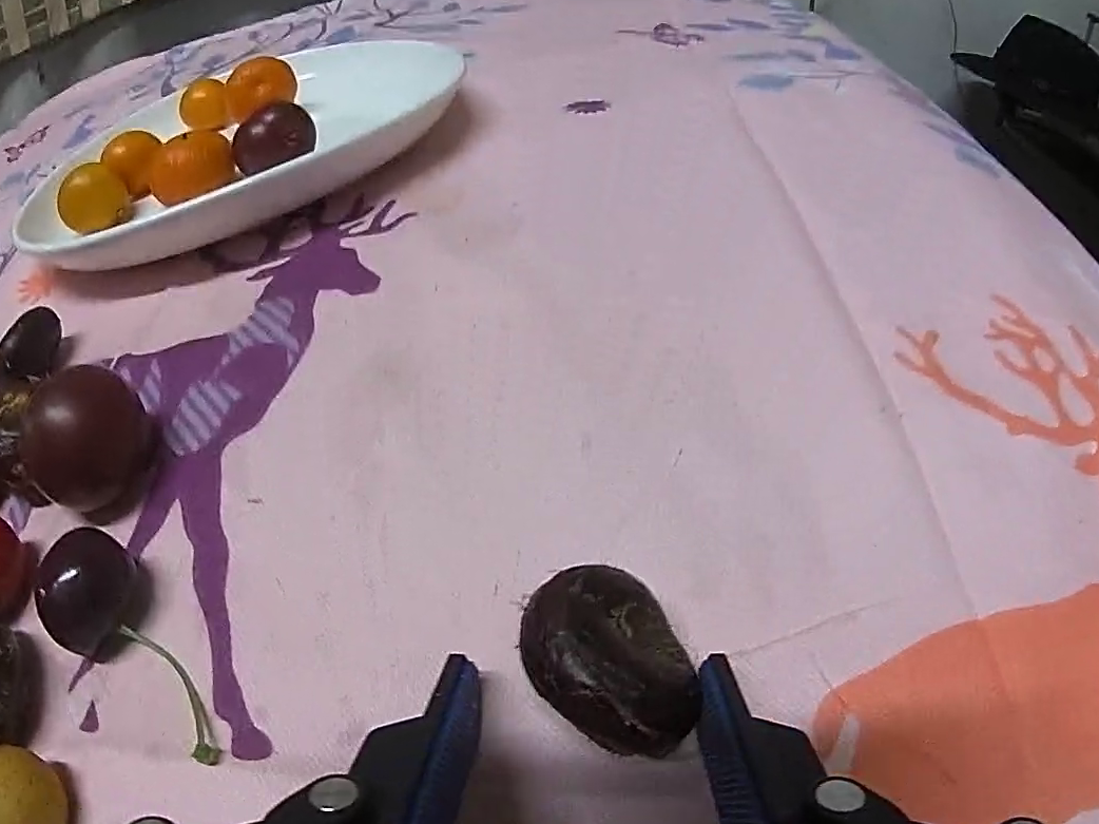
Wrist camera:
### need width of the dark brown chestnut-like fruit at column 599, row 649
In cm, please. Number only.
3.6

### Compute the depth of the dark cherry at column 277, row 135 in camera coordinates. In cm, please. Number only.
22.3

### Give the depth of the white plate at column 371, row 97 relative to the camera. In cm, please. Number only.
30.4

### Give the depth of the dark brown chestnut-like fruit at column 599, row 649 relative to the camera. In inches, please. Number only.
4.1

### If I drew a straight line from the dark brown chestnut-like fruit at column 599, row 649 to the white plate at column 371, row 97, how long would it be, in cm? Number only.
35.0

